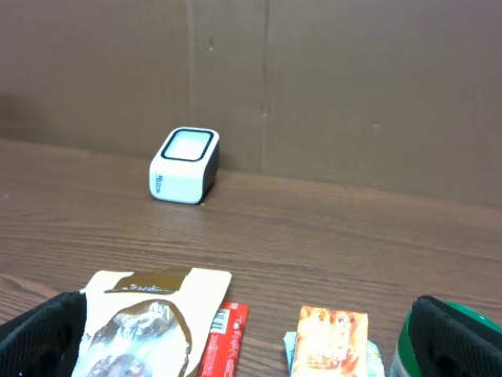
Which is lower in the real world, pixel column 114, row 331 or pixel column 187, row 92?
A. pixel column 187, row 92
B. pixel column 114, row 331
B. pixel column 114, row 331
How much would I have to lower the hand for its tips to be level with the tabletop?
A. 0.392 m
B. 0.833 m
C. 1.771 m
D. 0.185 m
D. 0.185 m
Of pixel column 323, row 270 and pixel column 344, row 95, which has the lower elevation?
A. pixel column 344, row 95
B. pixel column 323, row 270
B. pixel column 323, row 270
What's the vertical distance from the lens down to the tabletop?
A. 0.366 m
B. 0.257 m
B. 0.257 m
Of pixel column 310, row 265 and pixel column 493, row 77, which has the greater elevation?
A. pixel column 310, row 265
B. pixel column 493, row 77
B. pixel column 493, row 77
